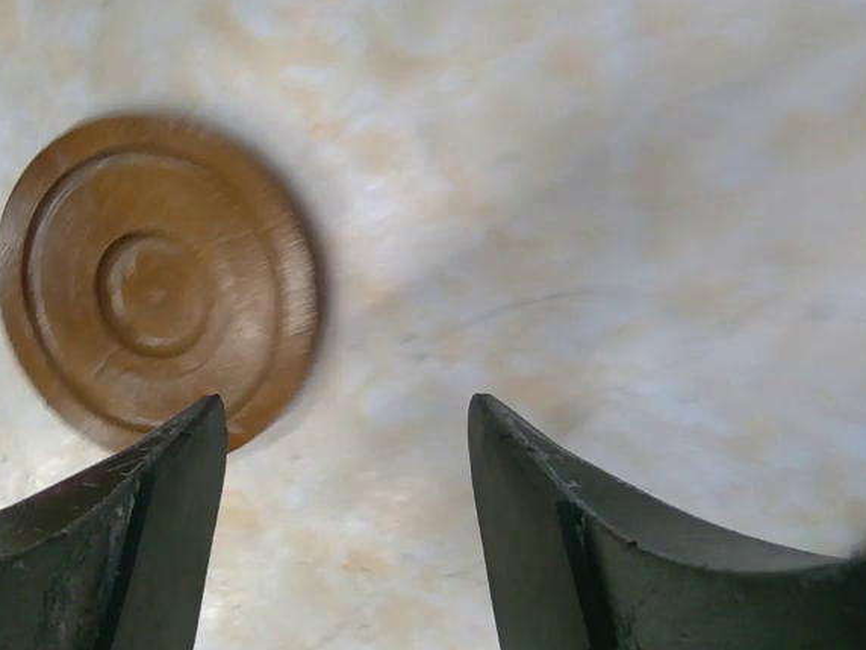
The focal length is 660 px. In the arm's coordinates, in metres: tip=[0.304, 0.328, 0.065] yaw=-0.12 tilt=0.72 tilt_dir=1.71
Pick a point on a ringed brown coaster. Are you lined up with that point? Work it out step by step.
Ringed brown coaster: pixel (161, 282)
Where the gripper would land if lowered vertically: (387, 356)
Offset right in the picture ≈ -0.072 m
Offset up in the picture ≈ 0.021 m
Picture right, in the arm's axes = (cos(yaw), sin(yaw)) = (cos(-0.12), sin(-0.12)) = (0.993, -0.120)
Picture up, in the arm's axes = (-sin(yaw), cos(yaw)) = (0.120, 0.993)
Move = offset right × picture right + offset up × picture up = -0.072 × (0.993, -0.120) + 0.021 × (0.120, 0.993) = (-0.069, 0.029) m
Goal = tip + move = (0.304, 0.328) + (-0.069, 0.029) = (0.235, 0.357) m
Distance to move = √((-0.069)² + 0.029²) = 0.075 m
Lined up (within 0.02 m)? 0.075 ≥ 0.02, so no
